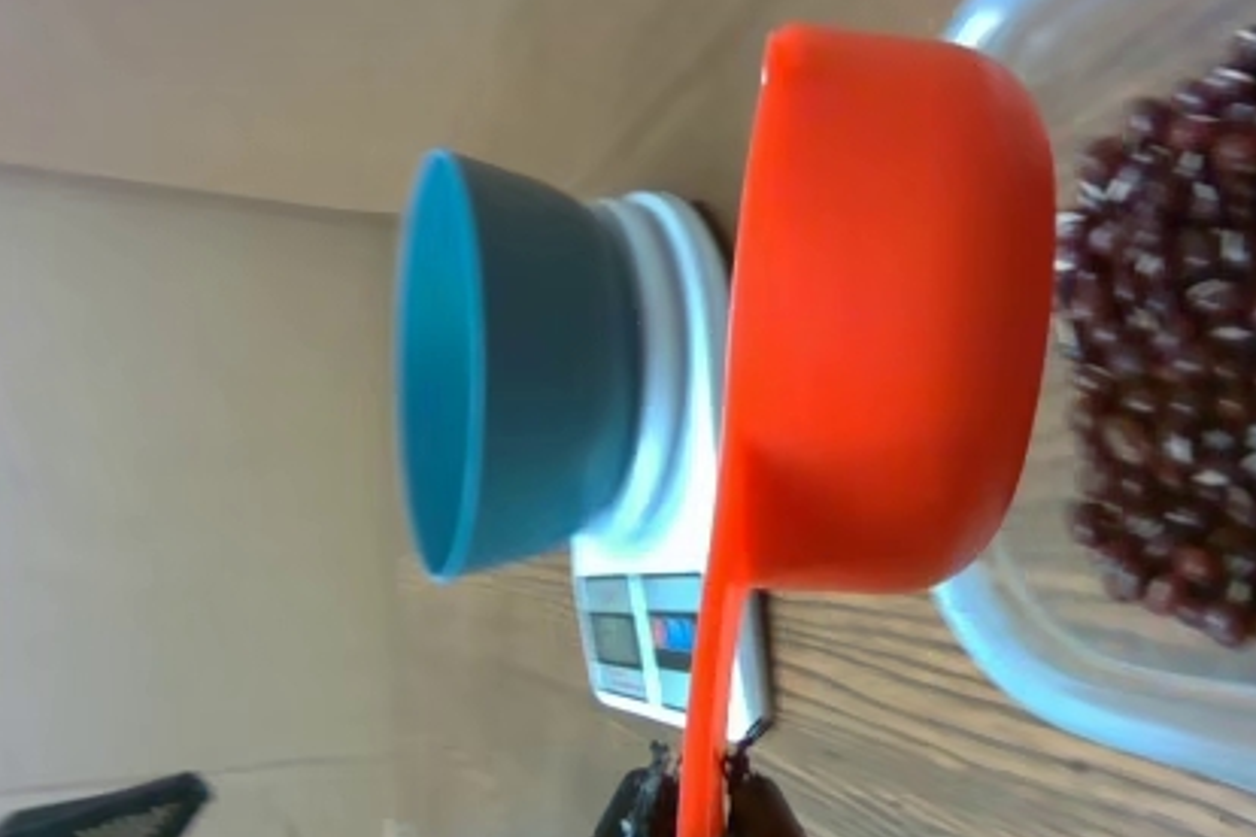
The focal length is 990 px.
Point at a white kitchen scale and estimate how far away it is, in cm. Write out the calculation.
Location: (644, 541)
Opposite edges: (630, 710), (667, 196)
Apparent span = √((667 − 630)² + (710 − 196)²) = 515 px
Physical span ≈ 22.1 cm
Depth = focal length × physical span ÷ apparent span = 990 × 22.1 ÷ 515 = 42.5 cm
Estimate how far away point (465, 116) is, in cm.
82.2
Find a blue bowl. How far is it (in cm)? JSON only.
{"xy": [514, 274], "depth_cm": 32.2}
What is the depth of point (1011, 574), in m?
0.16
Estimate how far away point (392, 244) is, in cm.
113.6
